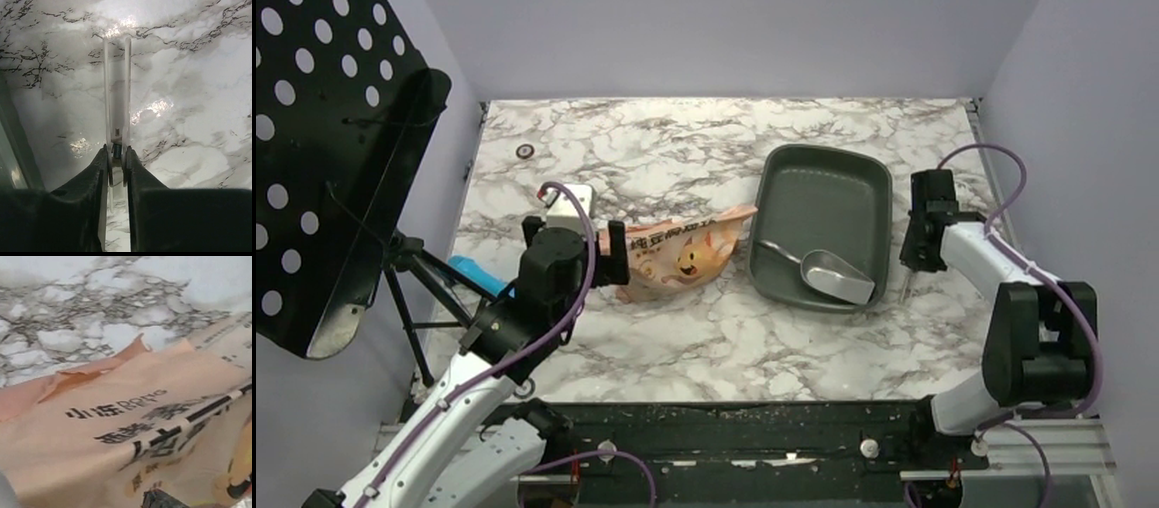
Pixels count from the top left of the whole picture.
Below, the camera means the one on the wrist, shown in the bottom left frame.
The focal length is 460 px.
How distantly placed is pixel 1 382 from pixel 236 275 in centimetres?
25.1

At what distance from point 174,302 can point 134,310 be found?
0.040 meters

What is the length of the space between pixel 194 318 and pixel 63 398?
0.759ft

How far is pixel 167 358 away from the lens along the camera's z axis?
0.310m

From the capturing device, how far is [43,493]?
0.175 metres

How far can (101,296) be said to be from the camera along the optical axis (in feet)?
1.451

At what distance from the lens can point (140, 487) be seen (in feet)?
0.729

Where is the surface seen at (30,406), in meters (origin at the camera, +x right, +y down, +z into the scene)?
(-0.052, 0.013, 0.245)

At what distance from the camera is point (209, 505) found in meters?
0.287

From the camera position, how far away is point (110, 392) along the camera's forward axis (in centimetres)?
27.1

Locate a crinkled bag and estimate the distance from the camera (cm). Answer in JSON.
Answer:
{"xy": [180, 436], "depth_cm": 20.7}

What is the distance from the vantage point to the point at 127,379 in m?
0.287

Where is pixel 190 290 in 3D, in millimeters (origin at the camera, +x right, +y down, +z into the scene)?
(58, -85, 464)

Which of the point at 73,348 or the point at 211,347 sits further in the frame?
the point at 73,348

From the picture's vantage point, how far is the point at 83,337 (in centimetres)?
42.0

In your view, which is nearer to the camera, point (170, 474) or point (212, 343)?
point (170, 474)

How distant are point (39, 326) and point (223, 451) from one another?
0.718 feet

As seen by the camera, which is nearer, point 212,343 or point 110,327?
point 212,343
